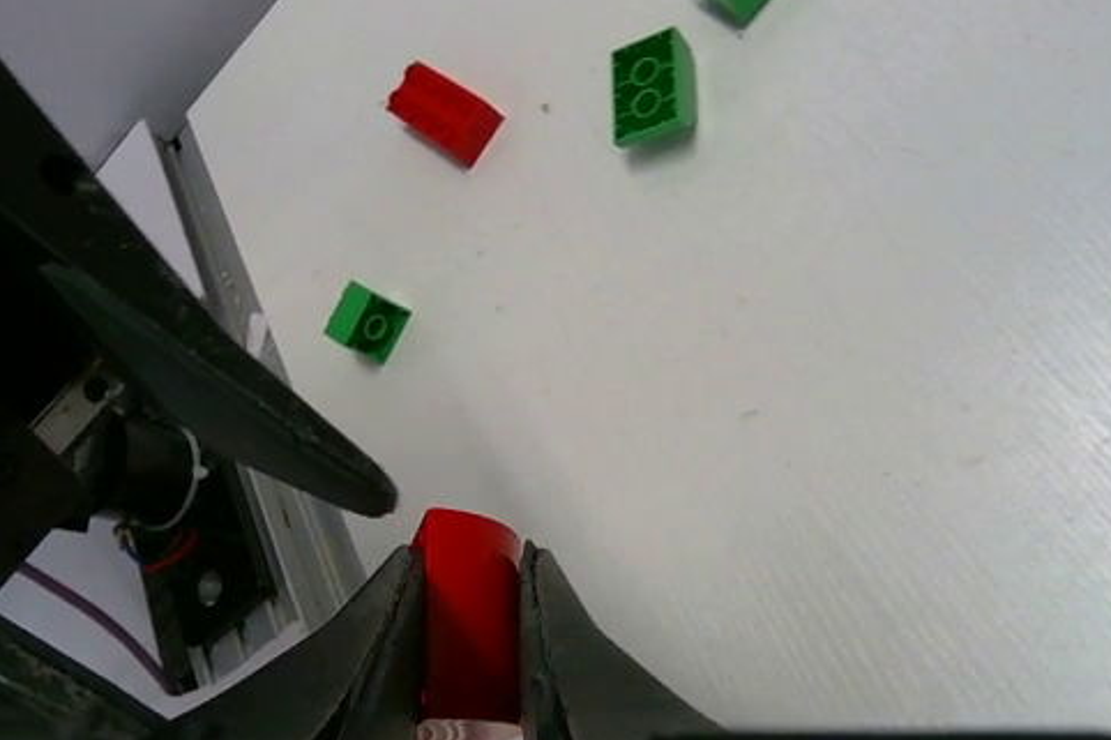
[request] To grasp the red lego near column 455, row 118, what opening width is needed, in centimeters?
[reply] 3.0 cm
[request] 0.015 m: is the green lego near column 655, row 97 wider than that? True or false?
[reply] true
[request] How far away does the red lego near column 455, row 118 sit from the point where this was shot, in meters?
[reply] 0.462 m
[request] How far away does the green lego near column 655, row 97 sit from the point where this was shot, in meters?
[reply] 0.393 m
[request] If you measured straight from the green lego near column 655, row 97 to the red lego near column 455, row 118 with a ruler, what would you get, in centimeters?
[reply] 11.6 cm
